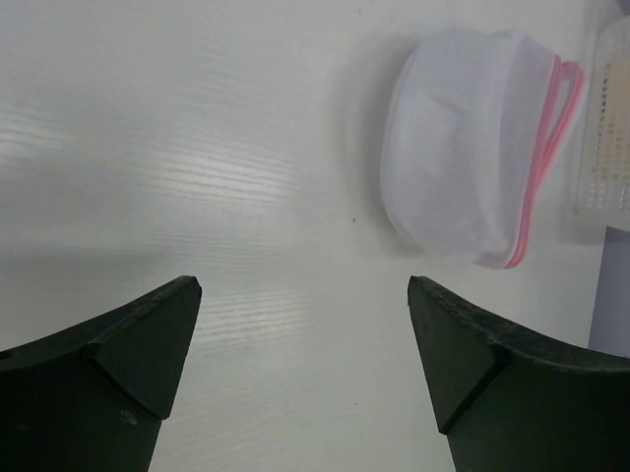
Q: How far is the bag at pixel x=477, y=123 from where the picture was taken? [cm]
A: 25.5 cm
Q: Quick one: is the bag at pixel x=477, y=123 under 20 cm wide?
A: Yes
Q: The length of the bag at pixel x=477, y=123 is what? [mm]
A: 168 mm
